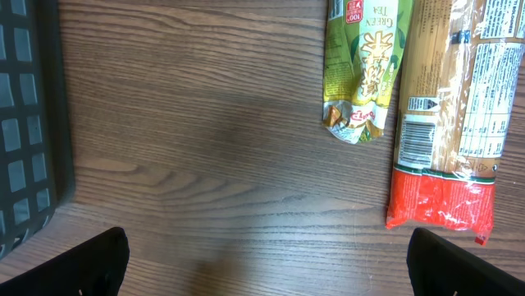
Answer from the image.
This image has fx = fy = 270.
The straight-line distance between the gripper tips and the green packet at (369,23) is 0.169 m.
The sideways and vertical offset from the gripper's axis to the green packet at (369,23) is 0.075 m to the right and 0.070 m up.
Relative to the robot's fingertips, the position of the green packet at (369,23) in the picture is higher.
